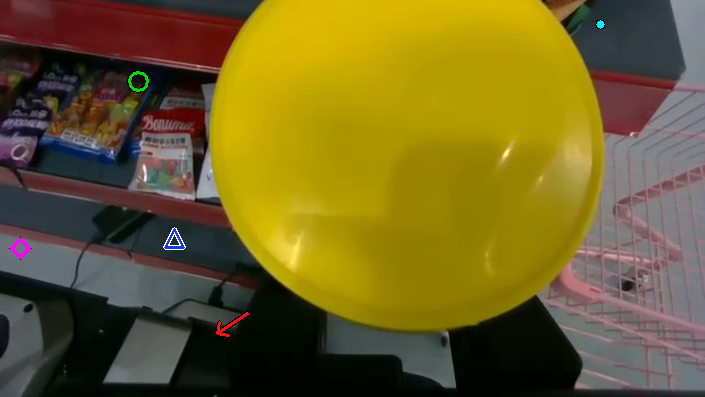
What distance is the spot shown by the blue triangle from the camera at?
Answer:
Roughly 107.3 cm
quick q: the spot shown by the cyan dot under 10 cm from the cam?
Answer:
No
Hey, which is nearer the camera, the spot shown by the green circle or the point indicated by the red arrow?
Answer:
The point indicated by the red arrow
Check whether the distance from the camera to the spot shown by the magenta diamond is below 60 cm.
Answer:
No
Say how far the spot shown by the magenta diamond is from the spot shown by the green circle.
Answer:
Roughly 81.4 cm
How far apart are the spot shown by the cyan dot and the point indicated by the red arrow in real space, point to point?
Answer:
Roughly 36.2 cm
